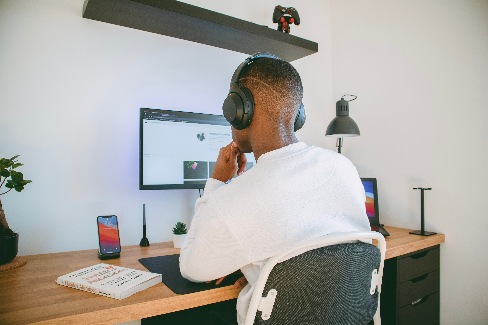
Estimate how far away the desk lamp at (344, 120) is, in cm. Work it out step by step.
Opposite edges: (357, 97), (338, 150)
Actual span ≈ 34.4 cm
Span in pixels = √((357 - 338)² + (150 - 97)²) = 56 px
Focal length ≈ 280 px
Distance from the camera = focal length × actual span / span in pixels = 280 × 34.4 / 56 = 172.0 cm
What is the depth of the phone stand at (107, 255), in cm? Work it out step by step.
Opposite edges: (97, 254), (120, 256)
Actual span ≈ 9.1 cm
Span in pixels = √((120 - 97)² + (256 - 254)²) = 23 px
Distance from the camera = focal length × actual span / span in pixels = 280 × 9.1 / 23 = 110.8 cm
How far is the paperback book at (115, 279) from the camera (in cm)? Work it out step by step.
Opposite edges: (56, 281), (161, 279)
Actual span ≈ 31.1 cm
Span in pixels = √((161 - 56)² + (281 - 279)²) = 105 px
Distance from the camera = focal length × actual span / span in pixels = 280 × 31.1 / 105 = 82.9 cm
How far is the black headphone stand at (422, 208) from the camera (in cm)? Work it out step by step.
Opposite edges: (424, 188), (423, 235)
Actual span ≈ 25.6 cm
Span in pixels = √((424 - 423)² + (235 - 188)²) = 47 px
Distance from the camera = focal length × actual span / span in pixels = 280 × 25.6 / 47 = 152.5 cm
